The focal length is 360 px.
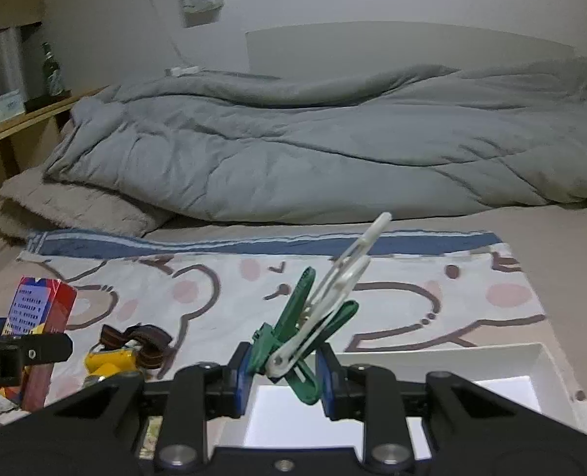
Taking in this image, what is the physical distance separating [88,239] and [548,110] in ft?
3.73

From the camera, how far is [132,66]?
45.35 inches

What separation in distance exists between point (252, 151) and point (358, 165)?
233 millimetres

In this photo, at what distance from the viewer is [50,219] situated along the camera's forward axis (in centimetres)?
70.5

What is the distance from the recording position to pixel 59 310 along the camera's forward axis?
7.53 inches

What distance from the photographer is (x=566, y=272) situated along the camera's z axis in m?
0.48

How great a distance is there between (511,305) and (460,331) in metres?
0.08

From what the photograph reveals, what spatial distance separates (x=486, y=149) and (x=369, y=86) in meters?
0.41

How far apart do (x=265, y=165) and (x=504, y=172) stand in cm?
49.8

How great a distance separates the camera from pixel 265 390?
368 millimetres

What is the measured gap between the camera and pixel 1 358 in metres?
0.12

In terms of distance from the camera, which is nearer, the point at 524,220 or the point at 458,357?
the point at 458,357

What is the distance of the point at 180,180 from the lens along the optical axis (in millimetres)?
723

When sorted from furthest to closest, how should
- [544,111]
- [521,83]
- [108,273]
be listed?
[521,83] > [544,111] > [108,273]

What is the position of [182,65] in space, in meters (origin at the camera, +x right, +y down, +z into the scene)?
(-0.388, -0.619, 1.144)

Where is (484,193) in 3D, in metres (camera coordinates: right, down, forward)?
(0.387, -0.095, 0.665)

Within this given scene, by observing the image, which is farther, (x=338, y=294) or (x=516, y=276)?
(x=516, y=276)

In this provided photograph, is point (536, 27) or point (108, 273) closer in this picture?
point (108, 273)

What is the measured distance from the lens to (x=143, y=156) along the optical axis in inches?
28.54

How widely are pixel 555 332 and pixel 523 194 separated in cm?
37.8

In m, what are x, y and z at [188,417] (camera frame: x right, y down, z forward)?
(-0.022, 0.037, 0.067)

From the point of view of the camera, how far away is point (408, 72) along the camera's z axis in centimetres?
93.7

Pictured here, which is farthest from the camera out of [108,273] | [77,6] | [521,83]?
[77,6]
